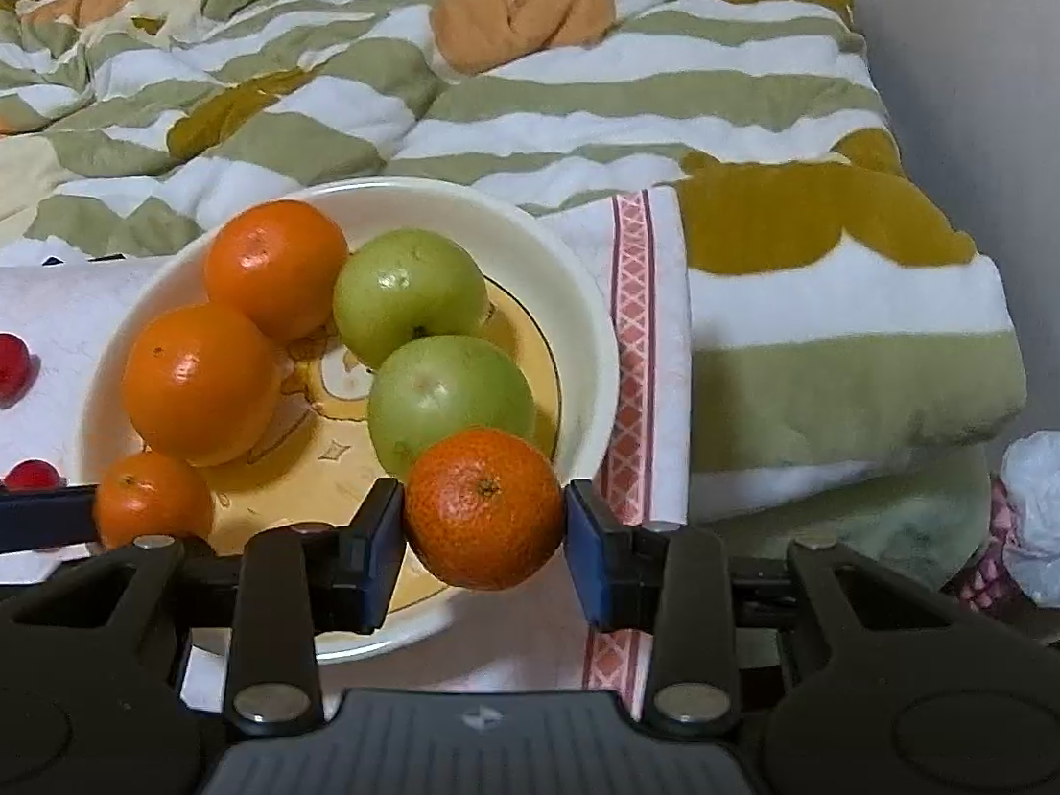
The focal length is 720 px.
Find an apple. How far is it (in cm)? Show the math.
Location: (408, 284)
Edges: (334, 318), (476, 265)
Size in pixels = sqrt((476 - 334)**2 + (318 - 265)**2) = 152 px
Physical size ~ 5.2 cm
Depth = focal length * physical size / size in pixels = 720 * 5.2 / 152 = 24.6 cm
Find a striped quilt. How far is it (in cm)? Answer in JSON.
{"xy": [546, 62], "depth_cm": 74.7}
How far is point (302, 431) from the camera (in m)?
0.26
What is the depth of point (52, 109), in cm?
86.0
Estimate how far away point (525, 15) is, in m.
0.77
